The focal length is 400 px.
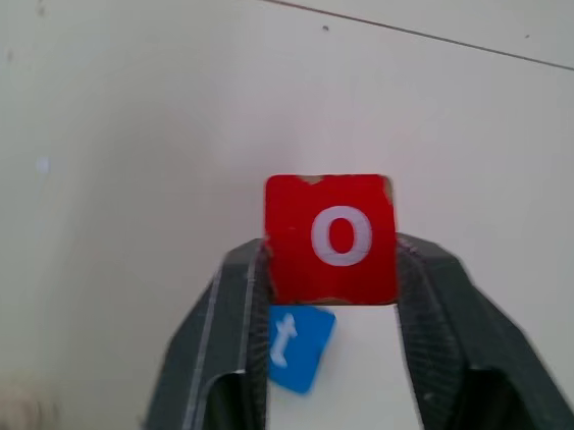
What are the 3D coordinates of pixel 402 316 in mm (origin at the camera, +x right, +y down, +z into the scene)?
(25, 22, 87)

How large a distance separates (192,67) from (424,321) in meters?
0.15

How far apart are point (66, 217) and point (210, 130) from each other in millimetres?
67

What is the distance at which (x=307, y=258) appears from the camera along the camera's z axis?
0.316ft

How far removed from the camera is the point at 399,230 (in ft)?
0.51

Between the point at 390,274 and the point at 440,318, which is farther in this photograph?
the point at 390,274

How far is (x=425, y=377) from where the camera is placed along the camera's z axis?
0.07m

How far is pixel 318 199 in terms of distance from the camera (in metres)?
0.10

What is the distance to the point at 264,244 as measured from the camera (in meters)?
0.09

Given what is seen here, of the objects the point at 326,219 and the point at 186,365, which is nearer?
the point at 186,365

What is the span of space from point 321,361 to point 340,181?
64 mm

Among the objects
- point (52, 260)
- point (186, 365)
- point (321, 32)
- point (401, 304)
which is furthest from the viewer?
point (321, 32)

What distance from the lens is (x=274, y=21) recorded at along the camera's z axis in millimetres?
187

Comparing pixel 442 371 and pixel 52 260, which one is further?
pixel 52 260

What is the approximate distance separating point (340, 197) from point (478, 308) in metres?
0.04

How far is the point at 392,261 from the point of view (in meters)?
0.10

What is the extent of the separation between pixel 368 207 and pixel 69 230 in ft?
0.39

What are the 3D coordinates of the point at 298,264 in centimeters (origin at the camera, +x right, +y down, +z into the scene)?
(0.3, 1.2, 9.6)

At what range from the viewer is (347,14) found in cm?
19.3

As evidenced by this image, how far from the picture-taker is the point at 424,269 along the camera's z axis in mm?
74

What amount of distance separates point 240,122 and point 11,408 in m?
0.14

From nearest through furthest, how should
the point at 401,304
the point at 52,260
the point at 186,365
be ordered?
the point at 186,365 → the point at 401,304 → the point at 52,260

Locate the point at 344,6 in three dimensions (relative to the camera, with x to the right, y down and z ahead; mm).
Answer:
(28, -101, 194)
